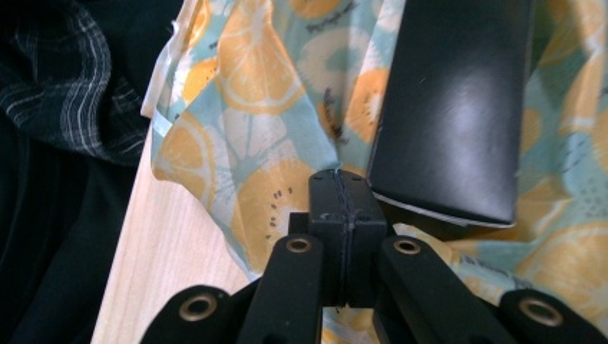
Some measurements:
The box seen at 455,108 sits 109 millimeters from the camera.
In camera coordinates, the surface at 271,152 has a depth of 111 millimeters.
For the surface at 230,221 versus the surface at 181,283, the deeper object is the surface at 181,283.
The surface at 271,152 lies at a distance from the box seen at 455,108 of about 67 millimeters.
